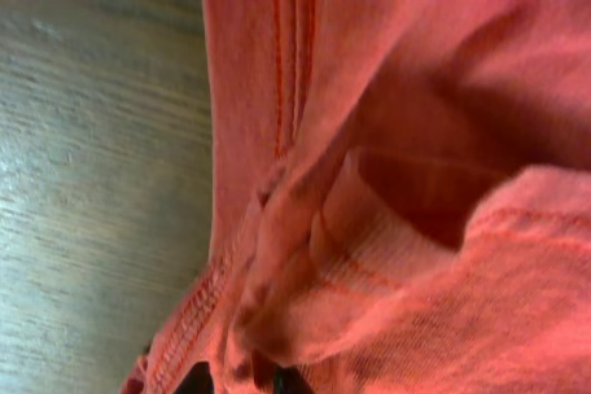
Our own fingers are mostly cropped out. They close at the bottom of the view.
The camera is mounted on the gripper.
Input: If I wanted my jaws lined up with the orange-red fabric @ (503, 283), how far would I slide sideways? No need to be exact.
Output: right: 7 cm
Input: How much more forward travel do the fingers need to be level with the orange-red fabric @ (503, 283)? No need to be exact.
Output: 2 cm
